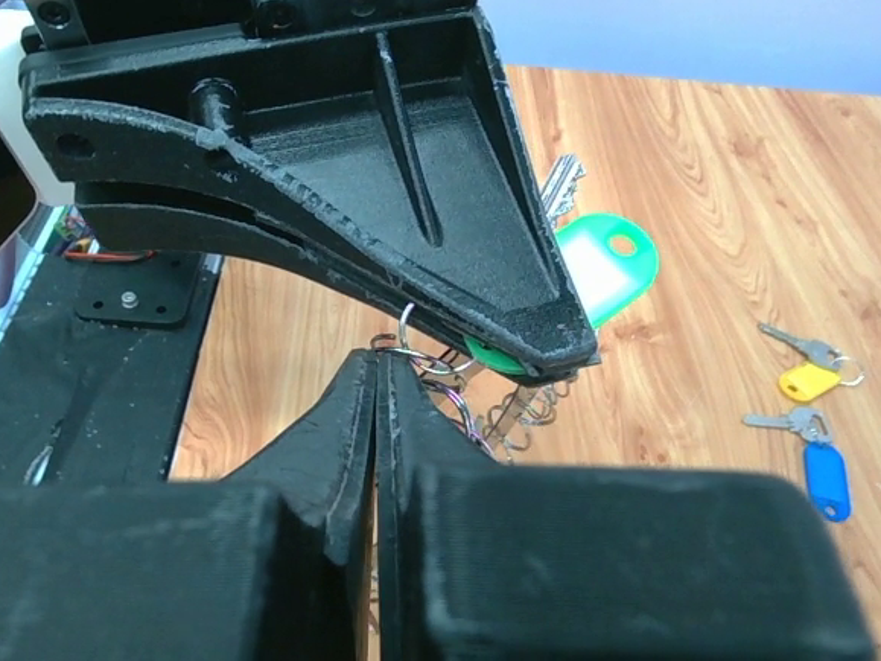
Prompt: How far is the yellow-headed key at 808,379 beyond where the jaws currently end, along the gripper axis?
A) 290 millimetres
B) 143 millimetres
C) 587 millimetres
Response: B) 143 millimetres

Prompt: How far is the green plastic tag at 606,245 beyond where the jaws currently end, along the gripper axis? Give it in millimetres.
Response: 14 millimetres.

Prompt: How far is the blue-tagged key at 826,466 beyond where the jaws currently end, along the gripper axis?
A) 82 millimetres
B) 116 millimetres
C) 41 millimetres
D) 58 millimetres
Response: A) 82 millimetres

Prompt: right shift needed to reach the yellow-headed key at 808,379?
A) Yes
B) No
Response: A) Yes

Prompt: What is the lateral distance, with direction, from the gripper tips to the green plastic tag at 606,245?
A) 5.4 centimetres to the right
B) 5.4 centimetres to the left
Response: A) 5.4 centimetres to the right

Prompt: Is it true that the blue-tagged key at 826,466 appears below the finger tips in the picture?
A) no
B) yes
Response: B) yes

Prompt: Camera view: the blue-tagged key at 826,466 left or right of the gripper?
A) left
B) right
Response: B) right

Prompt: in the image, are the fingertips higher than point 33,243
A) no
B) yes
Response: A) no

